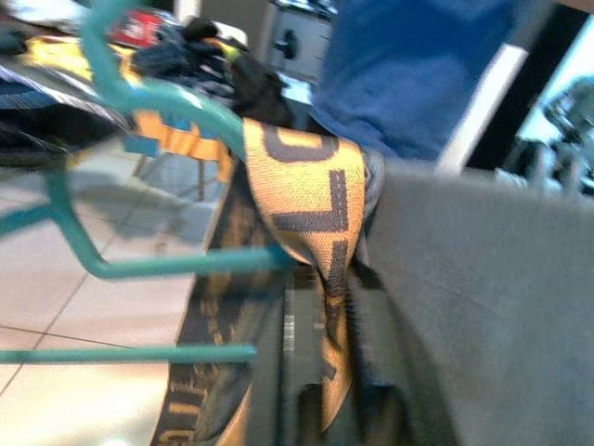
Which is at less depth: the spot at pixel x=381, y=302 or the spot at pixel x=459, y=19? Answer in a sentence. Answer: The spot at pixel x=381, y=302 is closest.
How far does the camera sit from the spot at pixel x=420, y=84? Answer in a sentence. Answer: I'd say 57.3 cm.
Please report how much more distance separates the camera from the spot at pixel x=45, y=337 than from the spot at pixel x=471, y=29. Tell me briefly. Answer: 44.9 cm behind.
